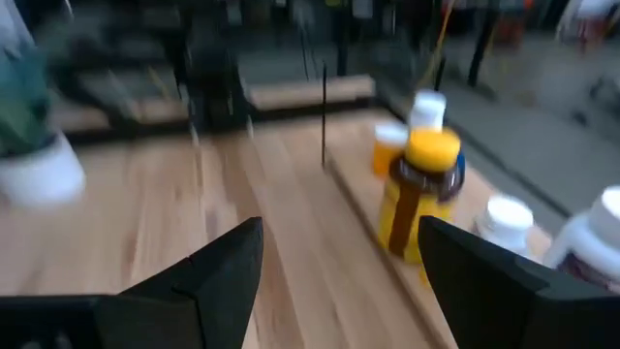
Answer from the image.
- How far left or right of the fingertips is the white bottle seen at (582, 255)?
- right by 19.5 centimeters
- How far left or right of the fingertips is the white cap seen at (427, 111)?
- right by 14.5 centimeters
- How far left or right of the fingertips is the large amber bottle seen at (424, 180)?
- right by 8.6 centimeters
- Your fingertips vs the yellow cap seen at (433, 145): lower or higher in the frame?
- lower
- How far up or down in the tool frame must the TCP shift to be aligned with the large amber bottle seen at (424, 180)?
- down by 4.8 centimeters
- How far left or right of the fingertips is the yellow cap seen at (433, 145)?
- right by 9.2 centimeters
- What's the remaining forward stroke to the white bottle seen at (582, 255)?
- 10.8 centimeters
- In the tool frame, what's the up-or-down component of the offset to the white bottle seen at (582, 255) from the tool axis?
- down by 8.7 centimeters
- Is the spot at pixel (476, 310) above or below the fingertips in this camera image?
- below
